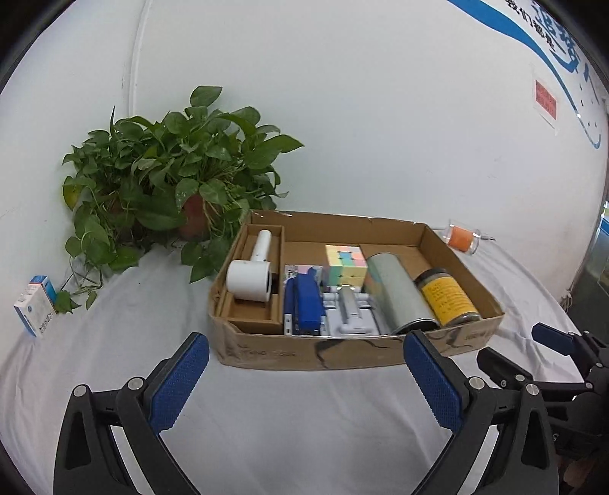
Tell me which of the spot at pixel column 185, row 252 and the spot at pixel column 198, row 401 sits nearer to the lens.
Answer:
The spot at pixel column 198, row 401.
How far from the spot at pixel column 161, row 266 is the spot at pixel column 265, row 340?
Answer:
359 mm.
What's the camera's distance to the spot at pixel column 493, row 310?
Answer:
302 mm.
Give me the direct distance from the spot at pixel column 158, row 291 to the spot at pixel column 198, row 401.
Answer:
250 mm.
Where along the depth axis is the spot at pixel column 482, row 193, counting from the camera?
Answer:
697 mm.
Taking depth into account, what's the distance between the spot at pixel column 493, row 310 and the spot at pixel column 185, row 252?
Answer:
636 mm.
